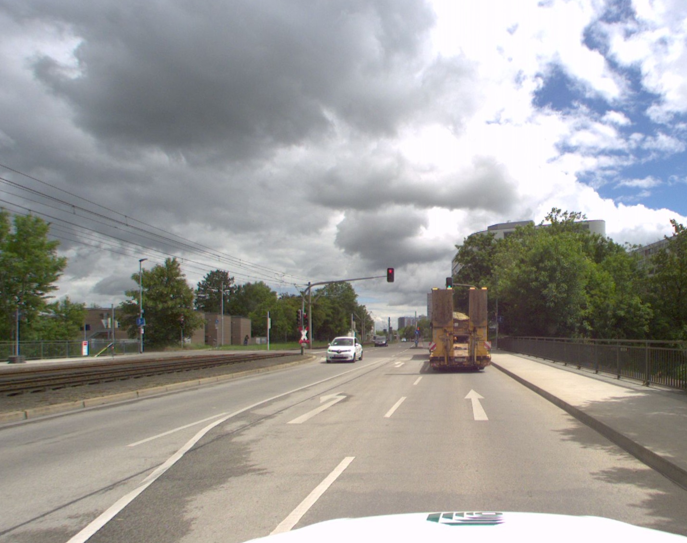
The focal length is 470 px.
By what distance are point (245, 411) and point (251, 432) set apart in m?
2.42

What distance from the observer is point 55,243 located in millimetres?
42095

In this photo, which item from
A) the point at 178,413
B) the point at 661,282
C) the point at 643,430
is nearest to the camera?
the point at 643,430

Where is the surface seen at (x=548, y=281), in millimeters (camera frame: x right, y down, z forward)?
(14982, 491, 31790)

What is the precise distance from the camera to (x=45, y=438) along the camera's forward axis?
853 centimetres

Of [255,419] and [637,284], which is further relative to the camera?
[637,284]

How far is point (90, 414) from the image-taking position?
1113cm

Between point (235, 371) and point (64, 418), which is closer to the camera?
point (64, 418)

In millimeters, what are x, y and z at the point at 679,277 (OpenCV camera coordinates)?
(26673, 119, 32294)

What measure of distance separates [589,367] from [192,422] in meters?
13.1

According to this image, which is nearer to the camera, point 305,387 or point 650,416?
point 650,416

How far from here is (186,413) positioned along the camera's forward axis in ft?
34.6

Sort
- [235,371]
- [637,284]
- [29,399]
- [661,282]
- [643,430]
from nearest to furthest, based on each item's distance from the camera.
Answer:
[643,430] → [29,399] → [235,371] → [661,282] → [637,284]

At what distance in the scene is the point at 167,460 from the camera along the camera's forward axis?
21.1 feet

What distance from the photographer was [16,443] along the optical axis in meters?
8.31

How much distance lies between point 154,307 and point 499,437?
50.0 meters

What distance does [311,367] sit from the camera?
975 inches

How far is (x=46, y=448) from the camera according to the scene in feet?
25.2

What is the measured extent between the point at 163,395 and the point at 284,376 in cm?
623

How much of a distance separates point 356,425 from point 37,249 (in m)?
34.8

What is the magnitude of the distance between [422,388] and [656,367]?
6.41 metres

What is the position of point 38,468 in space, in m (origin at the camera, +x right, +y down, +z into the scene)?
(-3.58, 2.41, 6.49)

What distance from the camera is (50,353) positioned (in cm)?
4053
